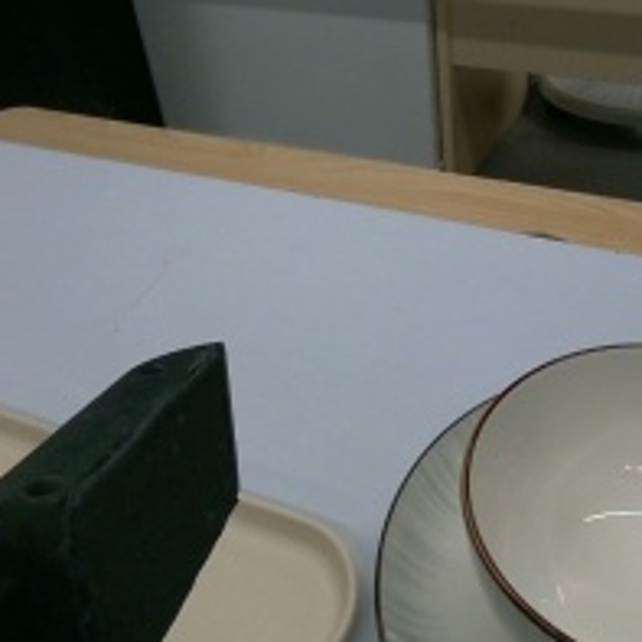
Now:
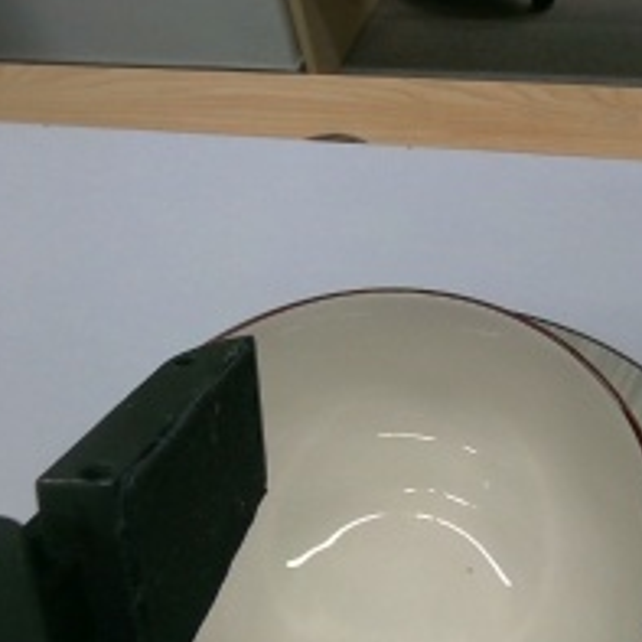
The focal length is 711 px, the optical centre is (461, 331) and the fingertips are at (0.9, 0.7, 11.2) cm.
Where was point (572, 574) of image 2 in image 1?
out of view
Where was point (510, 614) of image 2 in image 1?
out of view
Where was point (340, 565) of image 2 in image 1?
[600, 547]
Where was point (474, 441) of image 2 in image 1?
out of view
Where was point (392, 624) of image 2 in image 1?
out of view
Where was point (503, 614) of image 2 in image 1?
out of view
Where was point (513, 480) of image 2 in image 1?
out of view
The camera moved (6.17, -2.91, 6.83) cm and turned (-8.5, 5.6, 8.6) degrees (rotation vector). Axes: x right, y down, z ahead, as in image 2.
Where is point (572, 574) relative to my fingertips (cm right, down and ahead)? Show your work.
Match in image 1: out of view, so can't triangulate
Depth by eye ≈ 16.4 cm
Right of the camera = (x - centre x) · depth / focal length = (572 - 461) · 16.4 / 711 = 2.6 cm
Down from the camera = (y - centre y) · depth / focal length = (574 - 331) · 16.4 / 711 = 5.6 cm
Offset = (right, down, depth) - fingertips = (2.6, 5.6, 16.4) - (0.9, 0.7, 11.2) = (1.7, 4.9, 5.2) cm
If I closed now, would that point be between the fingertips? no
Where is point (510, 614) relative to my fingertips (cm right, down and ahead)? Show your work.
Match in image 1: out of view, so can't triangulate
Depth by eye ≈ 17.0 cm
Right of the camera = (x - centre x) · depth / focal length = (510 - 461) · 17.0 / 711 = 1.2 cm
Down from the camera = (y - centre y) · depth / focal length = (614 - 331) · 17.0 / 711 = 6.8 cm
Offset = (right, down, depth) - fingertips = (1.2, 6.8, 17.0) - (0.9, 0.7, 11.2) = (0.3, 6.1, 5.8) cm
If I closed now, would that point be between the fingertips? no
